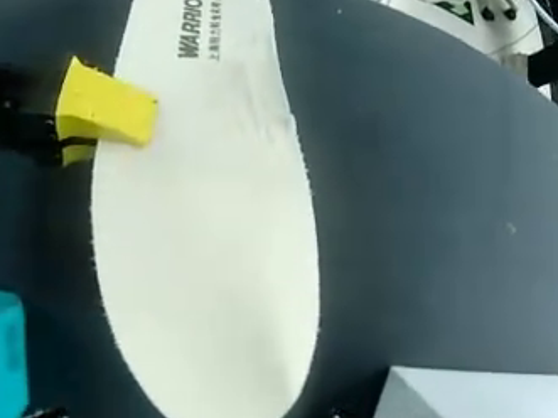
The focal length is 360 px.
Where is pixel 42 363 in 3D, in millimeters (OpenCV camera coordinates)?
(-233, 147, 273)

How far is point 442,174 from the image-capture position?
0.350 m

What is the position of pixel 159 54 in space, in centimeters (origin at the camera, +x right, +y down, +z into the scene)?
(-4.7, -6.9, 13.9)

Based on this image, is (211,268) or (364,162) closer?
(211,268)

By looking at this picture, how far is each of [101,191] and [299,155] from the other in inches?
3.02

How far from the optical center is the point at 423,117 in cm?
34.7

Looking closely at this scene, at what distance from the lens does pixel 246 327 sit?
4.74 inches

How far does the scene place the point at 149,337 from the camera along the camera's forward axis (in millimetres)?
107

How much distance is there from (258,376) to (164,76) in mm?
124

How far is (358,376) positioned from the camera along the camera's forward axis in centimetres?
33.3

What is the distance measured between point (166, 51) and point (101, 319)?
253 millimetres

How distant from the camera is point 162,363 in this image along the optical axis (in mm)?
106

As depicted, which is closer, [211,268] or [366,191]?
[211,268]

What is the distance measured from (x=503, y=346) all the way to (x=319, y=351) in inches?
10.26

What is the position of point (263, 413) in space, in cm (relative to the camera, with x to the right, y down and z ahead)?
(-0.3, 7.1, 11.1)

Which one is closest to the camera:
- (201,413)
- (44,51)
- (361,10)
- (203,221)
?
(201,413)

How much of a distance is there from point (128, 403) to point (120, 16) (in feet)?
1.287

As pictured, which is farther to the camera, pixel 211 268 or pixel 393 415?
pixel 393 415

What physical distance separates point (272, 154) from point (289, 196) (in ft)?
0.059

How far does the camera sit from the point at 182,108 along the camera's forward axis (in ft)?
0.445

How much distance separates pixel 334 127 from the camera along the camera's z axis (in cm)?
32.8

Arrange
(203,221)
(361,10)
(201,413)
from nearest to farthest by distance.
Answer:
(201,413) → (203,221) → (361,10)

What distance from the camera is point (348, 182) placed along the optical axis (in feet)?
1.081
